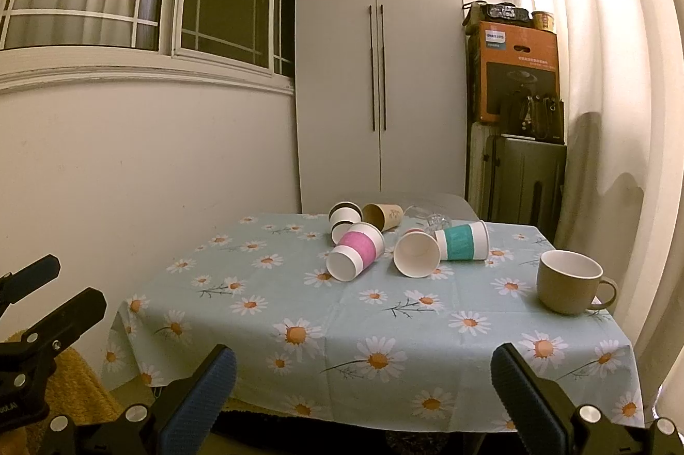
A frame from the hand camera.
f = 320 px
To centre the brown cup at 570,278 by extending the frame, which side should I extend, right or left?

right

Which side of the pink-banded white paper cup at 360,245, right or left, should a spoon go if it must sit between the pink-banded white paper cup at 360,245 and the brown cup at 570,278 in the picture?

right

